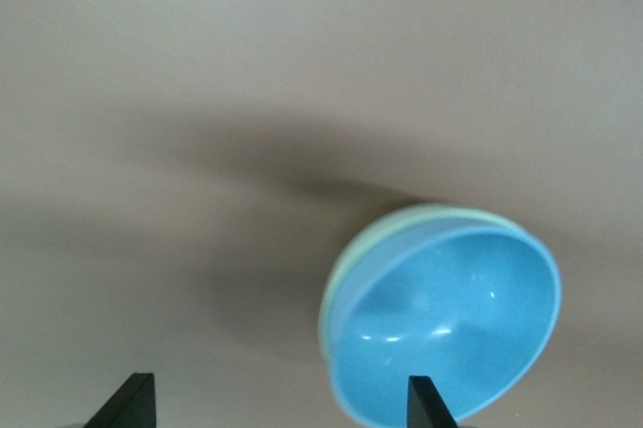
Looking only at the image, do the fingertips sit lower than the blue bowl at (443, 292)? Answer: Yes.
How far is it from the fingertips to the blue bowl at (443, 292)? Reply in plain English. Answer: 13.4 cm.
